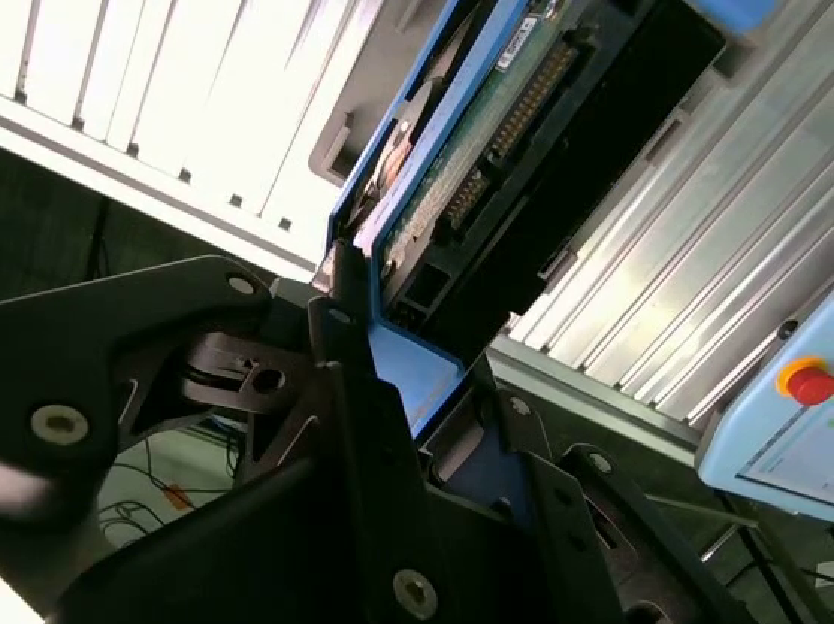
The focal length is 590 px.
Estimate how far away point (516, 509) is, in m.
0.098
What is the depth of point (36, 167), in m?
1.226
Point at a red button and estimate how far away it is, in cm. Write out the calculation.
Position in the image: (812, 384)
Edge pixels: (810, 367), (810, 405)
Size in pixels = 405 − 367 = 38 px
Actual size ≈ 2.9 cm
Distance = focal length × actual size / size in pixels = 590 × 2.9 / 38 = 45.0 cm
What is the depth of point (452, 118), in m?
0.137
